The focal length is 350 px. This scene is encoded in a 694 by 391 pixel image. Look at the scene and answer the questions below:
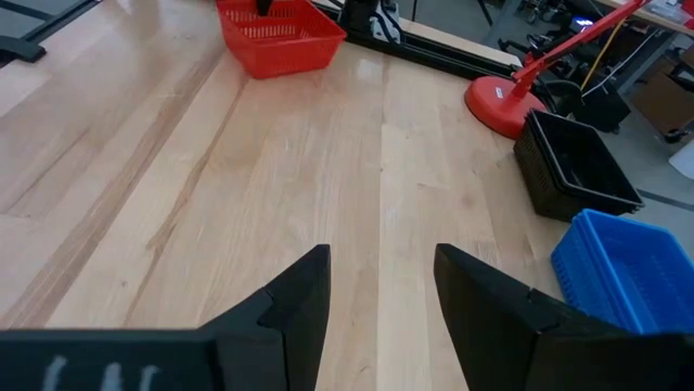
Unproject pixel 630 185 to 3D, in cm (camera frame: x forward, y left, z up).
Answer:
(41.9, -33.8, 1.6)

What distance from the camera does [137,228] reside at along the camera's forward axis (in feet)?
0.95

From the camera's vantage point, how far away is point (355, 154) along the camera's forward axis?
1.395 ft

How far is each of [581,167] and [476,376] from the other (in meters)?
0.53

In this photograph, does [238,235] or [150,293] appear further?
[238,235]

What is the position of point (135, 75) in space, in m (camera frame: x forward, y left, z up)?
(0.408, 0.250, 0.144)

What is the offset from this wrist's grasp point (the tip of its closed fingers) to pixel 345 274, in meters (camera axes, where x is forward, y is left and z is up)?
(0.209, 0.014, -0.049)

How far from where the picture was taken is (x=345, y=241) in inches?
13.40

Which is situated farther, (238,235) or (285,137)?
(285,137)

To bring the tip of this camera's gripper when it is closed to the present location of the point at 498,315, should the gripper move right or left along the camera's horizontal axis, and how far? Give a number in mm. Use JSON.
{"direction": "right", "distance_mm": 19}

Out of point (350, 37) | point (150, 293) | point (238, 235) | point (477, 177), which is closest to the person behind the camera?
point (150, 293)

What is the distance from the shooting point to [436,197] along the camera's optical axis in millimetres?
419

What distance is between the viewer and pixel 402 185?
0.41 m

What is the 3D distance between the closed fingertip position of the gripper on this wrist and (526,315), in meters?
0.05

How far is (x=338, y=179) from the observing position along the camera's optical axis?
39.2 cm

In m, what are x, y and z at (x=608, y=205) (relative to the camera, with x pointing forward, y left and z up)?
(0.408, -0.303, -0.008)

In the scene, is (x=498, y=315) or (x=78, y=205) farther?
(x=78, y=205)

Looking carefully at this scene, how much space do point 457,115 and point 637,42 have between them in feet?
10.72

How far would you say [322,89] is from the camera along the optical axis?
494 millimetres

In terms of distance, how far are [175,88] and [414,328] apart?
0.37 metres

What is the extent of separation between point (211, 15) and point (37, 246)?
0.42 meters

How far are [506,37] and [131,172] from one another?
11.352 ft

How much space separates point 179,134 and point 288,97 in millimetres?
151

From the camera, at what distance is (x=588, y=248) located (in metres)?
0.34

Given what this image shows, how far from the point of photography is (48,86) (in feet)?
1.19

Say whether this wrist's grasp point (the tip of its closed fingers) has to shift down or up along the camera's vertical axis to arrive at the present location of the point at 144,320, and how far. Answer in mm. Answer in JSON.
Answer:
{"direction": "down", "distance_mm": 68}

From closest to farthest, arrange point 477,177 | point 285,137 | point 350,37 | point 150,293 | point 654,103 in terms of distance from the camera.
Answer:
point 150,293 → point 285,137 → point 477,177 → point 350,37 → point 654,103
